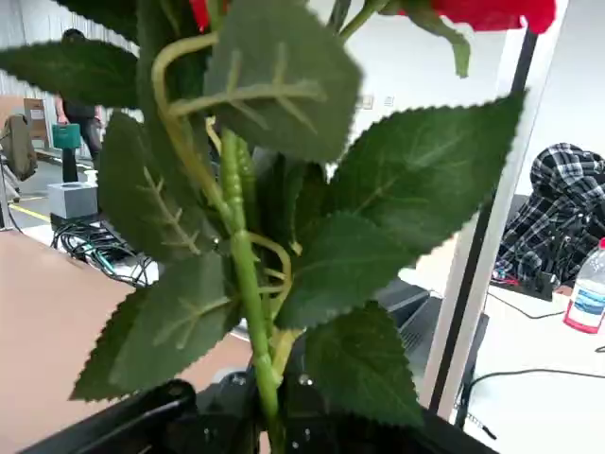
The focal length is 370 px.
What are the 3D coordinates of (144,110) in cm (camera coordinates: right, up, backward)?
(-3.1, 2.3, -7.0)

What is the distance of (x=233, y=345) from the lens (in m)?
0.614

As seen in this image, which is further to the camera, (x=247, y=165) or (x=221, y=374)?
(x=221, y=374)

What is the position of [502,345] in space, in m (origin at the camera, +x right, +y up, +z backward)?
(0.385, -0.220, -0.706)

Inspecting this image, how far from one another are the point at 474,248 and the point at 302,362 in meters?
0.320

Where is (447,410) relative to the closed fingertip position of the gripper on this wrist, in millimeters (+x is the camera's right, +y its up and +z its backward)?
(178, -161, -275)

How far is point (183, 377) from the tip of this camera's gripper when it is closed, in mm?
440

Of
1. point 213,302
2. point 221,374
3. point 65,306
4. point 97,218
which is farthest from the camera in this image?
point 97,218

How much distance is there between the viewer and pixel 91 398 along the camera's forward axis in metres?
0.067

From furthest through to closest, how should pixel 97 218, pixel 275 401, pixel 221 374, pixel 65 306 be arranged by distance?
pixel 97 218 → pixel 65 306 → pixel 221 374 → pixel 275 401

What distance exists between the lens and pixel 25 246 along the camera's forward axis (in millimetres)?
910

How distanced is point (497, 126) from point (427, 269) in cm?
101.1

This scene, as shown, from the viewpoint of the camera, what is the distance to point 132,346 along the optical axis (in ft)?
0.214

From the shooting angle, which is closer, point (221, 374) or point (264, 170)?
point (264, 170)

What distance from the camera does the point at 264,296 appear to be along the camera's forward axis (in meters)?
0.089

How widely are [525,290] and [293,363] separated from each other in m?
1.052

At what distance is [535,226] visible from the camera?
151.4 centimetres

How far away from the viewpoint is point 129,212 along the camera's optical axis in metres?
0.089

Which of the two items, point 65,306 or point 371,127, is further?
point 65,306

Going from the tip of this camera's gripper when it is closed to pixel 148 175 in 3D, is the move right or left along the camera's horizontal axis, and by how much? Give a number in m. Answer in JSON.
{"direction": "left", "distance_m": 0.029}

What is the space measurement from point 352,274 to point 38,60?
79 mm

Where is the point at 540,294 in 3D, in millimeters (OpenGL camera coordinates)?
(617, -163, -951)

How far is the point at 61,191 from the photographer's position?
0.995 m

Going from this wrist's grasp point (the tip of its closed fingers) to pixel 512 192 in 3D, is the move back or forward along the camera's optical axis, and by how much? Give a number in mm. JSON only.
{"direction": "forward", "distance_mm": 193}

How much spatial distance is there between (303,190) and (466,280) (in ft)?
1.140

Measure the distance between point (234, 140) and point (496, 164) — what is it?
0.052 metres

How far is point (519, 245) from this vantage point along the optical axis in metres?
1.482
